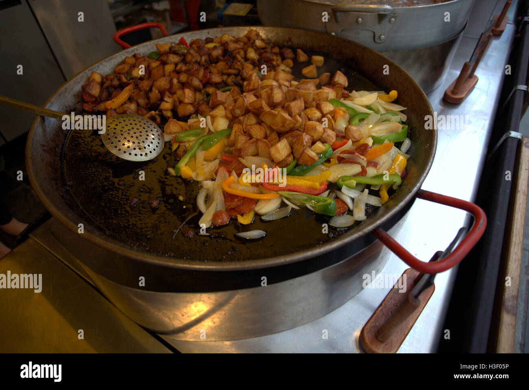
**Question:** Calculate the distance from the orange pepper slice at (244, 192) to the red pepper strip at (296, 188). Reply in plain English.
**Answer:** The distance separating the orange pepper slice at (244, 192) and the red pepper strip at (296, 188) is roughly 9.1 cm.

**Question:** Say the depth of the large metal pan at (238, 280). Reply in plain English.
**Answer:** The camera is separated from the large metal pan at (238, 280) by 53.2 cm.

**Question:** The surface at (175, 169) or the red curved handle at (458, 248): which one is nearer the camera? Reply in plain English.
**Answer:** Of the surface at (175, 169) and the red curved handle at (458, 248), the one in front from the camera's view is the red curved handle at (458, 248).

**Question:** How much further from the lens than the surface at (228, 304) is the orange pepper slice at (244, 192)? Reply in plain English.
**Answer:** The orange pepper slice at (244, 192) sits deeper in the scene than the surface at (228, 304), by 9.8 cm.

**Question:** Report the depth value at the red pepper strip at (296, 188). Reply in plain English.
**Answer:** Measured from the camera, the red pepper strip at (296, 188) is 63.2 cm away.

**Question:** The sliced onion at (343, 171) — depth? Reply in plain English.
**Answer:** The distance between the lens and the sliced onion at (343, 171) is 65.3 cm.

